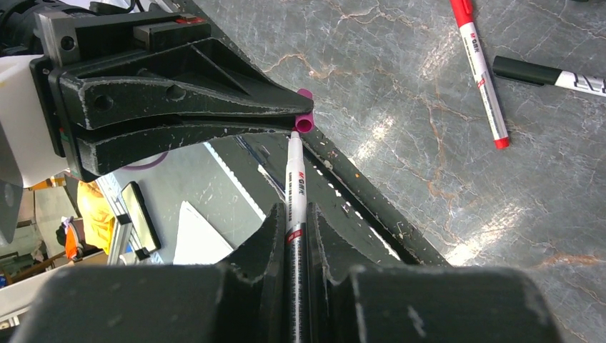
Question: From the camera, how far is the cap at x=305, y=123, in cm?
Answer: 19.2 centimeters

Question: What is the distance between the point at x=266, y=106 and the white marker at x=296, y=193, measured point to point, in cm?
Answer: 6.1 centimeters

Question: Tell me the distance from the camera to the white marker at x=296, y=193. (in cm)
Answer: 14.5 centimeters

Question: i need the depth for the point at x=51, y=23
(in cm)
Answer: 12.1 centimeters

